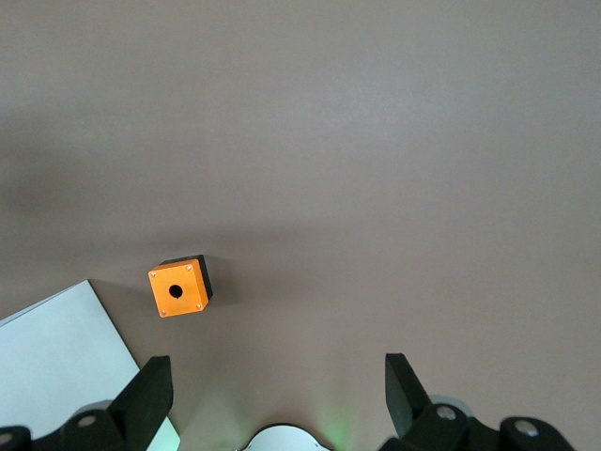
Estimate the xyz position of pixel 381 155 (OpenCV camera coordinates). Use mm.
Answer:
(127, -115, 586)

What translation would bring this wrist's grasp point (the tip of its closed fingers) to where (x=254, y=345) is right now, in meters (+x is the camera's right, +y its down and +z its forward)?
(-0.077, 0.154, 0.492)

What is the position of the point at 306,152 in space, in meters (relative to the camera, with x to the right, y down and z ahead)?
(0.006, -0.120, 0.587)

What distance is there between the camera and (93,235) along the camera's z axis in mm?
620

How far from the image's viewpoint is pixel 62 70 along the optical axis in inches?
22.43

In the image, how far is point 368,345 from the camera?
0.651 meters

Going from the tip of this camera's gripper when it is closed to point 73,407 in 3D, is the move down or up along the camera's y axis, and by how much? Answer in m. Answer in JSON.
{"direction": "down", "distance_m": 0.185}

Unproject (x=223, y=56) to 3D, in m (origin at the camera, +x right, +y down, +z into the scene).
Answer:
(-0.122, -0.264, 0.561)

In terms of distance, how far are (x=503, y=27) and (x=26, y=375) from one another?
81.3 cm

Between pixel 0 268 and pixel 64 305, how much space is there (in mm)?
191

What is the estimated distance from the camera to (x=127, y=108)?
0.579m

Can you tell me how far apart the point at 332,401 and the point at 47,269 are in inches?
22.27

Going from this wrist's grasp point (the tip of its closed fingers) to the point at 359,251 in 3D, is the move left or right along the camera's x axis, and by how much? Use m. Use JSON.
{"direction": "right", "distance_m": 0.107}

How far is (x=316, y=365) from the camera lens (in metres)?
0.661

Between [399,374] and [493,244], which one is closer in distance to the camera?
[399,374]

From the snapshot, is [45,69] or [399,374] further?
[45,69]

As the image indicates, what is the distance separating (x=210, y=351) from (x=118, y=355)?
0.156 metres

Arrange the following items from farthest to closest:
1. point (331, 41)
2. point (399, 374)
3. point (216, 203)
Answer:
1. point (216, 203)
2. point (331, 41)
3. point (399, 374)

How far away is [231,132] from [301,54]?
0.163m

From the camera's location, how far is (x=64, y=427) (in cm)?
10.1

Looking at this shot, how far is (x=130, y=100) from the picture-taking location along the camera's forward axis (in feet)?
1.891

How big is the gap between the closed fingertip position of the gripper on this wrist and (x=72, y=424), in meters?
0.083

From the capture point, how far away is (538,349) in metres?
0.647

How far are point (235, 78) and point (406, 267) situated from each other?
417mm

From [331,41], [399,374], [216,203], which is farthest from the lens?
[216,203]

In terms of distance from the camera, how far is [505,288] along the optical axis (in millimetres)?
626
